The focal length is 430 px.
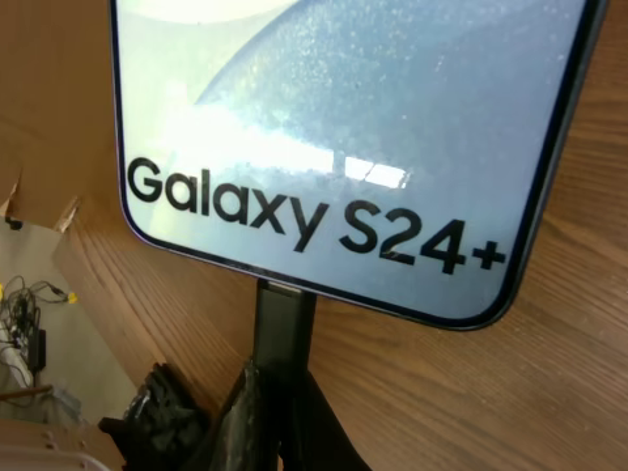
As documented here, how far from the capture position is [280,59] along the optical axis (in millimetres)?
63

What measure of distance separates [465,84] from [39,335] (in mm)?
2737

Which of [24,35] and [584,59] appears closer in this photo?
[584,59]

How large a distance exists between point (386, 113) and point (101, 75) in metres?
0.776

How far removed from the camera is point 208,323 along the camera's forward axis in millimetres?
527

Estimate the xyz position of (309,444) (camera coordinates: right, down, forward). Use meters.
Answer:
(-0.001, 0.031, 0.062)

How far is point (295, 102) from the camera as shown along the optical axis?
0.211ft

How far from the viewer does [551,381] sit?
335 mm

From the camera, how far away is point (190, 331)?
21.24 inches

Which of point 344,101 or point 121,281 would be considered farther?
point 121,281

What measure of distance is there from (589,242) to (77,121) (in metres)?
0.746

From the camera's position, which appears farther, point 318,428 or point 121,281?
point 121,281

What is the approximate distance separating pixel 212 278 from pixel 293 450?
49.4 cm

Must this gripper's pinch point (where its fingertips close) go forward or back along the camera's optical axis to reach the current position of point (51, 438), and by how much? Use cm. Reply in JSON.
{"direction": "forward", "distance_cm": 19.6}

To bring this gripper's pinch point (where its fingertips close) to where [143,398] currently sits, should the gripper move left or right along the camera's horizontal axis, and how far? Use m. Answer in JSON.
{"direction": "left", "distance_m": 0.204}

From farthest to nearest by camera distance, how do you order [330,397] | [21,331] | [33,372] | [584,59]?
[21,331], [33,372], [330,397], [584,59]

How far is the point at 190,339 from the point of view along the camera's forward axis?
536mm

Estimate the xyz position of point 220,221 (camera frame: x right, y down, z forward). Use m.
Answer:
(-0.016, -0.002, 0.073)

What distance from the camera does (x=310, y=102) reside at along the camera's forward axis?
6.4cm

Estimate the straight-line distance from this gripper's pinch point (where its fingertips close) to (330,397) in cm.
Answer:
34.9

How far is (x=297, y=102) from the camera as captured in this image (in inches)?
2.52

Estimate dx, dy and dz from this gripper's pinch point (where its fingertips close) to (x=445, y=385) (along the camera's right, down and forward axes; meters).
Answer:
(0.118, 0.094, 0.276)

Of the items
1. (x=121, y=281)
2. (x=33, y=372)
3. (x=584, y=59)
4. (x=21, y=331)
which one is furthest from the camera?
(x=21, y=331)

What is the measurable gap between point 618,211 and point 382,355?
22.6 cm

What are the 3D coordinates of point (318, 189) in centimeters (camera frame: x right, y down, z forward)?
(0.1, -0.7, 6.7)

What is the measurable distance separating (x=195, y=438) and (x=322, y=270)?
0.445 m

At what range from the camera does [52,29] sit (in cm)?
61.6
